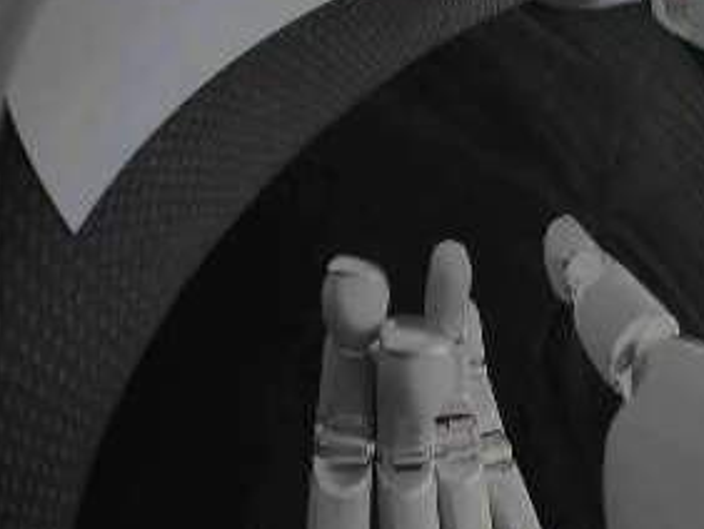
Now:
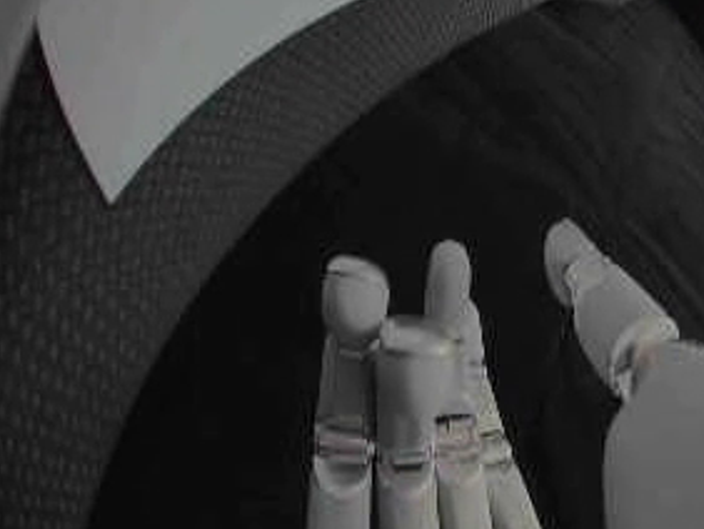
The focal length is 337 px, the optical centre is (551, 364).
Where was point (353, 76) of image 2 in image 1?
[324, 79]
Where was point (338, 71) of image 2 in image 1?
[308, 74]
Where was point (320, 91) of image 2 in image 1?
[291, 95]
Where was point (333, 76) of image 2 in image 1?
[303, 80]
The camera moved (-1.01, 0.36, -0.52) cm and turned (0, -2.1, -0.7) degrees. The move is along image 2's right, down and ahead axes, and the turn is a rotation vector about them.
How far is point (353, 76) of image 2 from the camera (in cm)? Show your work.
Same point in image 1: (324, 79)
Lens distortion: too large to triangulate
Depth by eye ≈ 20.5 cm
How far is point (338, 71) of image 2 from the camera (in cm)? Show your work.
Same point in image 1: (308, 74)
Lens distortion: too large to triangulate
Depth by eye ≈ 18.5 cm
